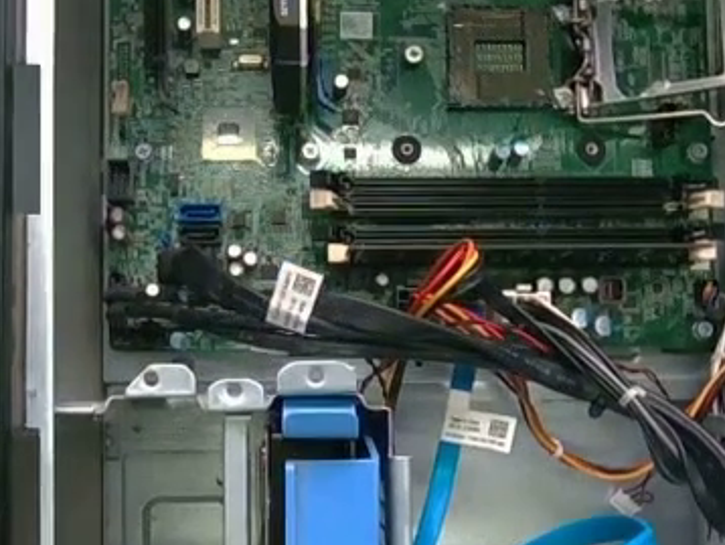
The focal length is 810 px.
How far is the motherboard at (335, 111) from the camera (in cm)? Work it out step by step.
Actual size ~ 22.8 cm
Edges: (108, 111), (697, 111)
Apparent size = 697 - 108 = 589 px
Depth = focal length * actual size / apparent size = 810 * 22.8 / 589 = 31.4 cm
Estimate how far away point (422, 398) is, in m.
0.331
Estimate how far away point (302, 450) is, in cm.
18.0
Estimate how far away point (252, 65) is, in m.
0.318
